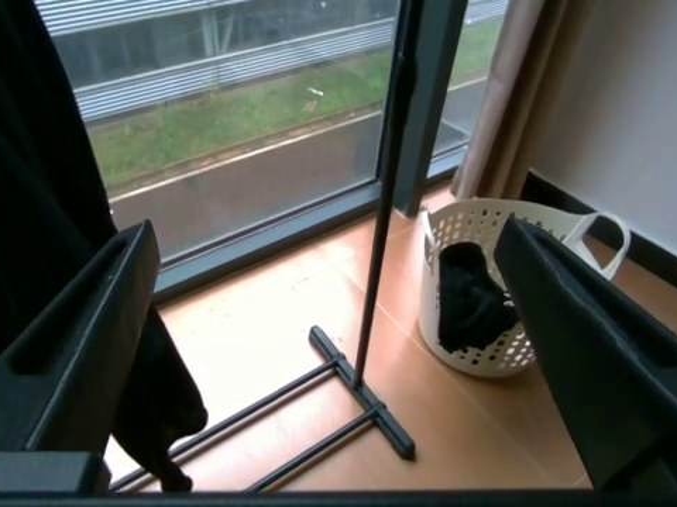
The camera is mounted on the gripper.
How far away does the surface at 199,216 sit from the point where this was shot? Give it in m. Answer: 1.32 m.
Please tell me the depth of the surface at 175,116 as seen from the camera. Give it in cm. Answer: 109 cm.
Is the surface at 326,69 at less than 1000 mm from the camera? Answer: Nope.
